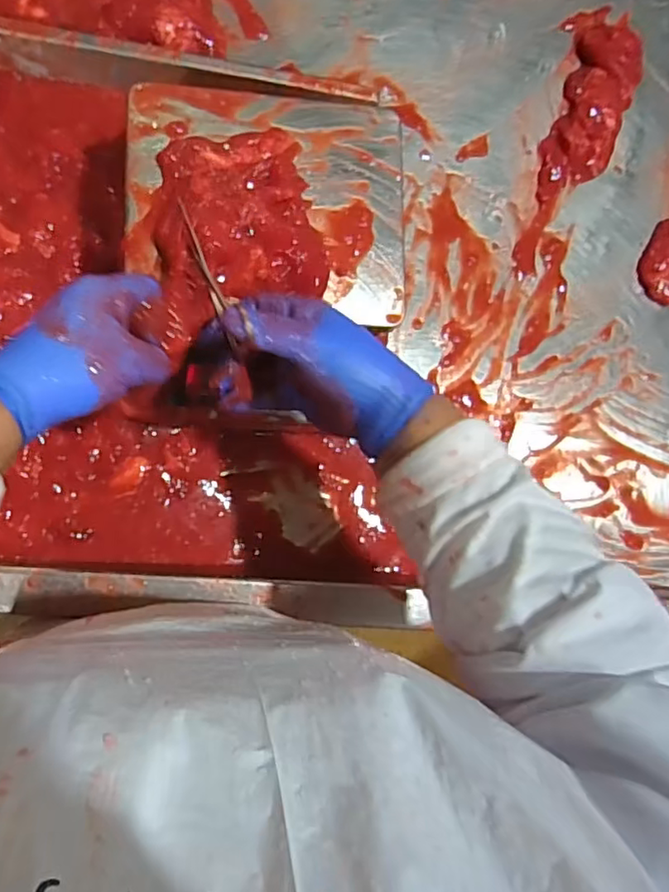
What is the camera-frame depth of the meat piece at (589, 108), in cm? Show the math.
Edge pixels: (598, 9), (553, 205)
True span across the line of sight ≈ 22.5 cm
Span in the image = √((598 − 553)² + (205 − 9)²) = 201 px
Focal length ≈ 590 px
Depth = focal length × true span / span in the image = 590 × 22.5 / 201 = 66.0 cm
